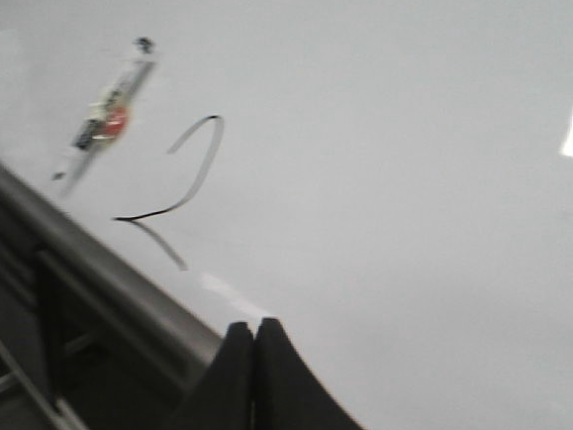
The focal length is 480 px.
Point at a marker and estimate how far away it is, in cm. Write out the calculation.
Pixel: (105, 123)
Opposite edges: (73, 177), (150, 41)
Size in the image = sqrt((150 - 73)^2 + (177 - 41)^2) = 156 px
Real size: about 13.9 cm
Distance from the camera = focal length * real size / size in the image = 480 * 13.9 / 156 = 42.8 cm
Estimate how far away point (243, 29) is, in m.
0.390
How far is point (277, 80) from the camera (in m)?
0.353
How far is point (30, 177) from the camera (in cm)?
46.4
